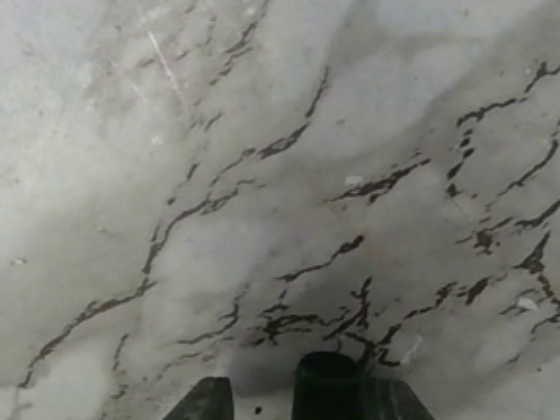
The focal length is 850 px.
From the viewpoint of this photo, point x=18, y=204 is 15.0cm away.
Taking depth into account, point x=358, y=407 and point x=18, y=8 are 8.5cm apart.
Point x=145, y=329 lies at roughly 15.3cm from the camera.
